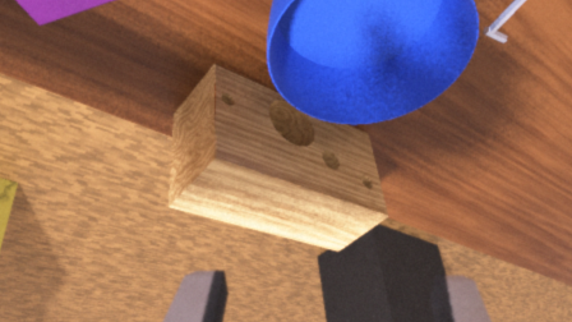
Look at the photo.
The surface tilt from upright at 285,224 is 90 degrees.
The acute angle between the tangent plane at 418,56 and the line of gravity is 13 degrees.
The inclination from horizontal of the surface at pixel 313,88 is 81 degrees.
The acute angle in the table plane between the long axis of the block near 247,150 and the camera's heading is 50 degrees.
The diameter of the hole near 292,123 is 0.045 metres.
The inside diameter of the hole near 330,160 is 0.018 metres.
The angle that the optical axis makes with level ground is 37 degrees.
